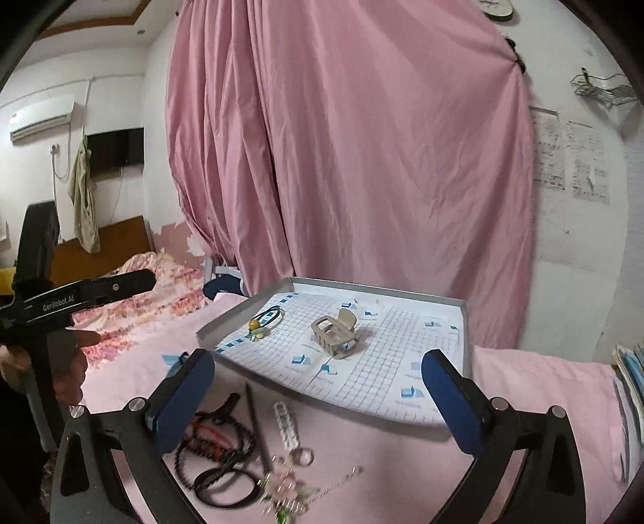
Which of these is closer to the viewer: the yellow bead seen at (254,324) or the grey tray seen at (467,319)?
the grey tray
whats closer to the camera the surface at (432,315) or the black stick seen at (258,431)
the black stick seen at (258,431)
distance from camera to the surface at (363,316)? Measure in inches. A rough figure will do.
16 inches
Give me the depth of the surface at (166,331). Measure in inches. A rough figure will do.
15 inches
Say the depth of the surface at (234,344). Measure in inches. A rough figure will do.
14 inches
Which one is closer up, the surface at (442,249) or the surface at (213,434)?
the surface at (213,434)
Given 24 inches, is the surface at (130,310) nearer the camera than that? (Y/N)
N
